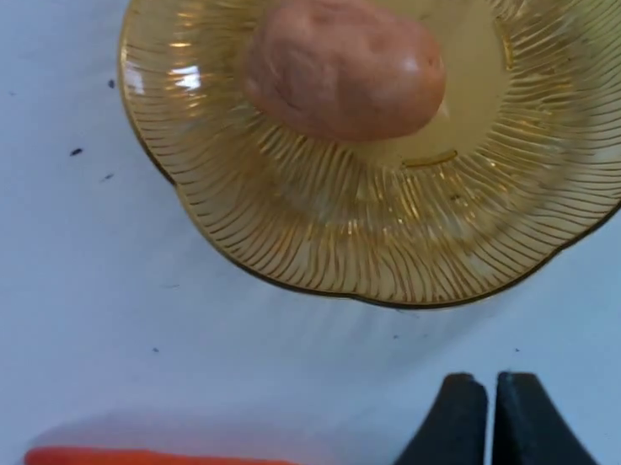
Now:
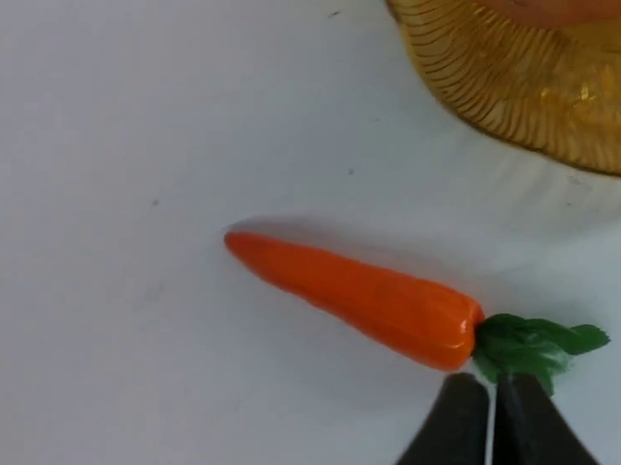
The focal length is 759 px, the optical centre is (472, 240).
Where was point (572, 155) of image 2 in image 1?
[386, 291]
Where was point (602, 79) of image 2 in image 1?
[406, 196]
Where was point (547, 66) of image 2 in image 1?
[346, 195]
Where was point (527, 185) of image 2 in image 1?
[351, 323]
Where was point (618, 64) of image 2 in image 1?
[420, 179]
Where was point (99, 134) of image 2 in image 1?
out of view
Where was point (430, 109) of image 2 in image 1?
[231, 262]
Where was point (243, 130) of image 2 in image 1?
[22, 327]
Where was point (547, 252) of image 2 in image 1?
[387, 390]
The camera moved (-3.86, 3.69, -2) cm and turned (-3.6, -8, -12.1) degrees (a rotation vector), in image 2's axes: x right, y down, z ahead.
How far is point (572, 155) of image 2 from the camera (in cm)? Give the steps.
Same point in image 1: (386, 291)
Lens distortion: small
Corrected for the turn = (386, 291) rotated by (3.6, 8, 12.1) degrees = (488, 235)
Shift in x = 488 - 572 = -84 px
Pixels from centre = 488 - 472 = 16 px
Depth = (focal length × move right - pixels from centre × move ahead) / shift = (759 × (-3.86) - 16 × (-2)) / (-84) = (-2929.74 - (-32)) / (-84) = -2897.74 / (-84) = 34.5 cm
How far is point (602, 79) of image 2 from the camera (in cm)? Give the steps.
Same point in image 1: (406, 196)
Lens distortion: small
Corrected for the turn = (406, 196) rotated by (3.6, 8, 12.1) degrees = (527, 147)
Shift in x = 527 - 602 = -75 px
Pixels from centre = 527 - 472 = 55 px
Depth = (focal length × move right - pixels from centre × move ahead) / shift = (759 × (-3.86) - 55 × (-2)) / (-75) = (-2929.74 - (-110)) / (-75) = -2819.74 / (-75) = 37.6 cm
